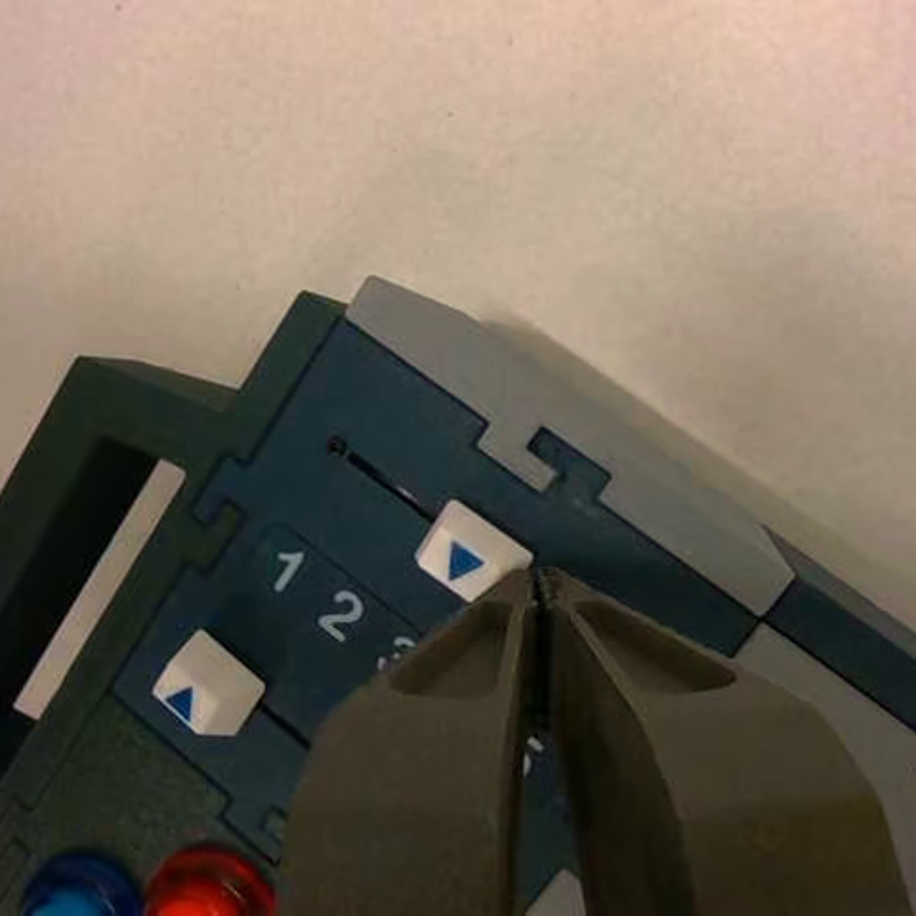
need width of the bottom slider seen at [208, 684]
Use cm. 2.0 cm.
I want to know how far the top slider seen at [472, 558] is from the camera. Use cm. 15.7 cm.
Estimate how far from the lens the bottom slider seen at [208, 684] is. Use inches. 6.3 in.
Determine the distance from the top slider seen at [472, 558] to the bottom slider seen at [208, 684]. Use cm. 5.8 cm.
